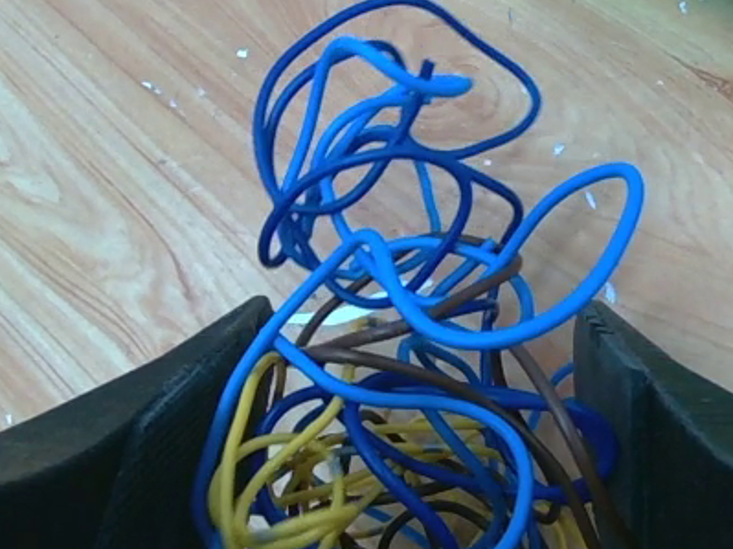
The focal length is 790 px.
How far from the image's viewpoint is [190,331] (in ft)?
0.616

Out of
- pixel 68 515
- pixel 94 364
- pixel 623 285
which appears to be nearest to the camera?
pixel 68 515

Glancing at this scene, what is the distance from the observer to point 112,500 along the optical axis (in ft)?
0.267

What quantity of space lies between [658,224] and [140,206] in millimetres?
123

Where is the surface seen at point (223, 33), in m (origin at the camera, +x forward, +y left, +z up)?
(0.205, 0.036, 0.062)

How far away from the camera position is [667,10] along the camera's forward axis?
17.5 cm

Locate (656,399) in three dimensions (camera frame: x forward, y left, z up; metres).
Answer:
(0.093, -0.035, -0.015)

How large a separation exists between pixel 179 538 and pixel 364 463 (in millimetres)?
30

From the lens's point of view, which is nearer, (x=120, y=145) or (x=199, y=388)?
(x=199, y=388)

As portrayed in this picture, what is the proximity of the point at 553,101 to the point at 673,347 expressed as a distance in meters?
0.062

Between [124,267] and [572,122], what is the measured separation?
111mm

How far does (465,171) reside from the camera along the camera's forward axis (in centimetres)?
15.6

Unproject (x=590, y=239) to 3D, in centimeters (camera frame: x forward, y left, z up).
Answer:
(16.8, -4.9, 0.8)

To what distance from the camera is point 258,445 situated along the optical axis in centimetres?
11.7

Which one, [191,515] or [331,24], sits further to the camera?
[331,24]

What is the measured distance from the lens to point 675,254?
0.162 metres

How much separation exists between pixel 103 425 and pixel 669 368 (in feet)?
0.234

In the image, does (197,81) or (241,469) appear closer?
(241,469)

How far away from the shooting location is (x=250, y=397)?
0.119 metres

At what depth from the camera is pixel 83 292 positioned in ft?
0.647

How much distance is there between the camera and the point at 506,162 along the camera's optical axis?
6.96 inches

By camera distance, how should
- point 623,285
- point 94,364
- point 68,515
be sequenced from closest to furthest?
point 68,515
point 623,285
point 94,364

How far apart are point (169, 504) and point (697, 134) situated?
0.132 m
